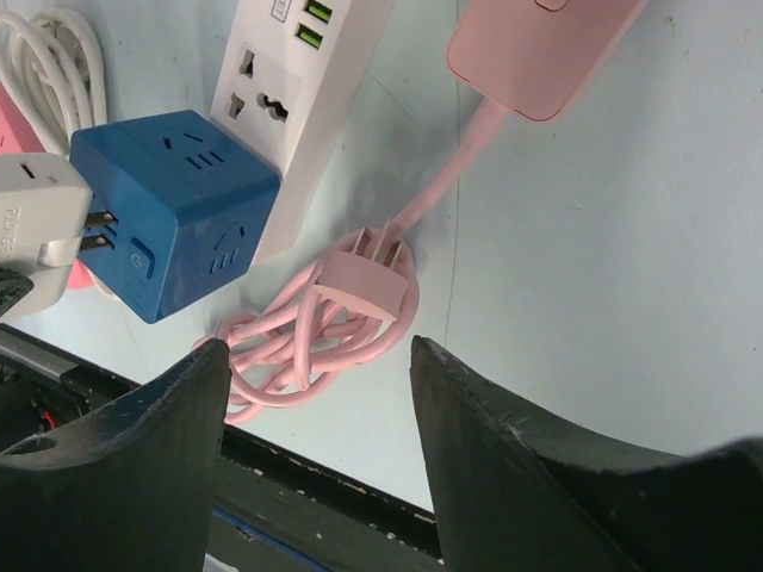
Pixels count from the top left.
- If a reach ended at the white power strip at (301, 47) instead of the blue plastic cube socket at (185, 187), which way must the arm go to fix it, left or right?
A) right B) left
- B) left
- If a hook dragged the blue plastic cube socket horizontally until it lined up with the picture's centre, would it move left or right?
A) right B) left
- A) right
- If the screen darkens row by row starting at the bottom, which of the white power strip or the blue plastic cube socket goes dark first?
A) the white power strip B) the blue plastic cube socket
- B) the blue plastic cube socket
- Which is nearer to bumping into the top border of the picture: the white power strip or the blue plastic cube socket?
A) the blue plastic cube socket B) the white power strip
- B) the white power strip
